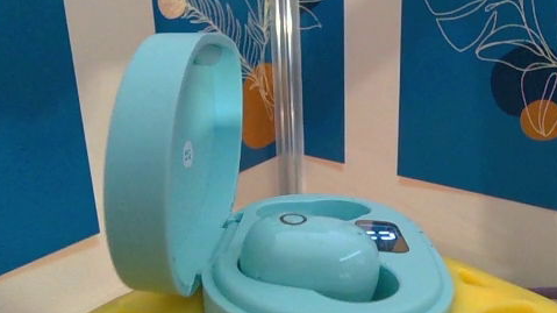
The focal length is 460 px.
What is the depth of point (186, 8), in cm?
70.4
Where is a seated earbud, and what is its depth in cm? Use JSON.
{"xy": [311, 262], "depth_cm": 6.4}
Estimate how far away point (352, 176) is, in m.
0.874
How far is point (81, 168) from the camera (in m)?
0.599
